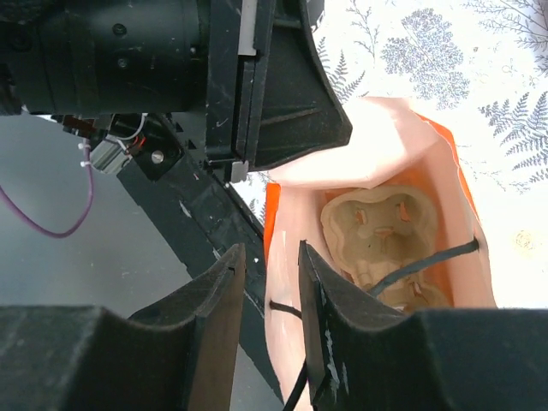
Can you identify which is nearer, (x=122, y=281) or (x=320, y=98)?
(x=320, y=98)

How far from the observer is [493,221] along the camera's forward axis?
38.9 cm

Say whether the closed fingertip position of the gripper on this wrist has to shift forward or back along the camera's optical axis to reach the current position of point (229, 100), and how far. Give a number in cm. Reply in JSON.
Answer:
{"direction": "back", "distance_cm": 3.1}

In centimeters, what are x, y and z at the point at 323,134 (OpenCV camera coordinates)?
(2.7, -4.1, 18.3)

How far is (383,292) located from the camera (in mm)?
351

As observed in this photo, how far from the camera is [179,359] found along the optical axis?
5.3 centimetres

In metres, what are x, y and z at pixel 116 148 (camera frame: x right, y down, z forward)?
(-0.248, -0.096, 0.526)

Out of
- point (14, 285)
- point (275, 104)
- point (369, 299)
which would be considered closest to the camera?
point (369, 299)

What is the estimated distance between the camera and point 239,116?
12.8 centimetres

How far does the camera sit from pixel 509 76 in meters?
0.39

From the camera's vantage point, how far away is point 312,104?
168 mm

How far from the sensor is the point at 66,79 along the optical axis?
0.10 m

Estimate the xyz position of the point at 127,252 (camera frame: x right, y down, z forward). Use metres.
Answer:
(-0.229, 0.067, 0.522)

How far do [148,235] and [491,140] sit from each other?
0.48 metres

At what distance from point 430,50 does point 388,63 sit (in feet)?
0.17

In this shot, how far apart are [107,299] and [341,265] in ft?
1.25

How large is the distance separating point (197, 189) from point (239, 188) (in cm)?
6.7

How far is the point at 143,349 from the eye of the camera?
4.4cm

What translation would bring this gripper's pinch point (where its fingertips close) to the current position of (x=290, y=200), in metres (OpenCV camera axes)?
(0.012, -0.025, 0.069)

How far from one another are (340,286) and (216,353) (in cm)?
3.8

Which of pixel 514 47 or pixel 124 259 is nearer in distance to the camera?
pixel 514 47

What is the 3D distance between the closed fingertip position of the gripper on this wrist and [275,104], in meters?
0.07

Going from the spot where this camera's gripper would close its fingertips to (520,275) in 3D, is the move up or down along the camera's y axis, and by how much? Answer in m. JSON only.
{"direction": "down", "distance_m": 0.057}

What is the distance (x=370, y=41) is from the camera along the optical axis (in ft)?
1.40

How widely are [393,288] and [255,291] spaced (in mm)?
192

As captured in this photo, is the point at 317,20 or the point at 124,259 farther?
the point at 124,259

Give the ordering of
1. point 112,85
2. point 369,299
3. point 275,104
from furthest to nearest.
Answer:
point 275,104 > point 112,85 > point 369,299
